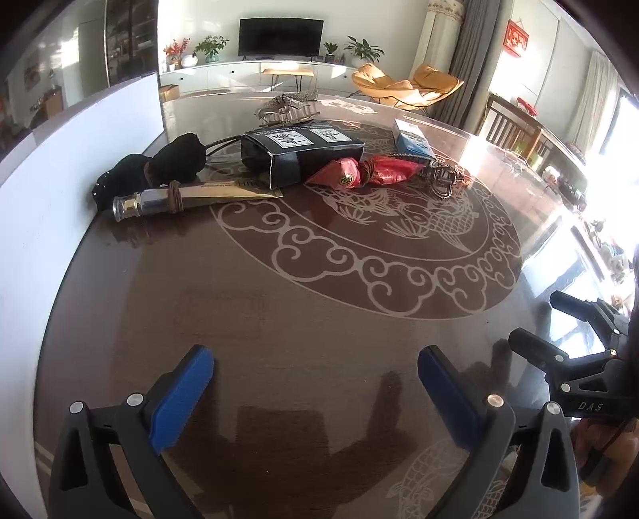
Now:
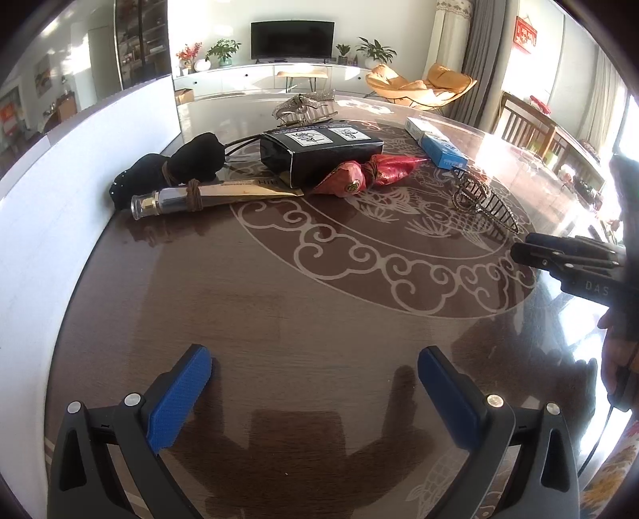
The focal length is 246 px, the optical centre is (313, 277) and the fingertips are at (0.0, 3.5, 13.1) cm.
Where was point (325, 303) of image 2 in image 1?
[303, 304]
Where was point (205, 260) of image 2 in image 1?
[186, 261]
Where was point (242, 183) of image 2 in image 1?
[222, 184]
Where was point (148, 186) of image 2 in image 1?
[130, 187]
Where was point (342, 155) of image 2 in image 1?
[321, 157]
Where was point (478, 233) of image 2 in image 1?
[457, 235]
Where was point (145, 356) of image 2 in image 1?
[129, 359]
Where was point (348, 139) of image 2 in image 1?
[329, 141]
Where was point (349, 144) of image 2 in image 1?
[329, 146]
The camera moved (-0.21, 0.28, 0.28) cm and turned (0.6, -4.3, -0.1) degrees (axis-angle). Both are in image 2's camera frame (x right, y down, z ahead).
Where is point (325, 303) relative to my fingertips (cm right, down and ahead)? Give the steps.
In image 1: (303, 304)
Lens distortion: small
With the camera's turn undone = (303, 304) rotated by (-0.6, 4.3, 0.1) degrees = (321, 307)
Parallax in x = 321 - 325 = -4 px, too small to triangulate
Depth by eye: about 13.8 cm
Right of the camera = (x - centre x) * depth / focal length = (325 - 313) * 13.8 / 246 = 0.7 cm
Down from the camera = (y - centre y) * depth / focal length = (303 - 277) * 13.8 / 246 = 1.5 cm
Offset = (right, down, depth) - fingertips = (0.7, 1.5, 13.8) - (0.0, 3.5, 13.1) = (0.7, -2.0, 0.7) cm
Would closing now pinch that exact spot? maybe
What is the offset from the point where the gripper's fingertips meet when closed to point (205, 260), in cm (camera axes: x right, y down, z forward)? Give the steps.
In image 1: (186, 261)
Lens distortion: too large to triangulate
Depth by eye: about 15.2 cm
Right of the camera: about -7.1 cm
Down from the camera: about -1.1 cm
Offset = (right, down, depth) - fingertips = (-7.1, -1.1, 15.2) - (0.0, 3.5, 13.1) = (-7.1, -4.6, 2.1) cm
Would closing now pinch that exact spot? no
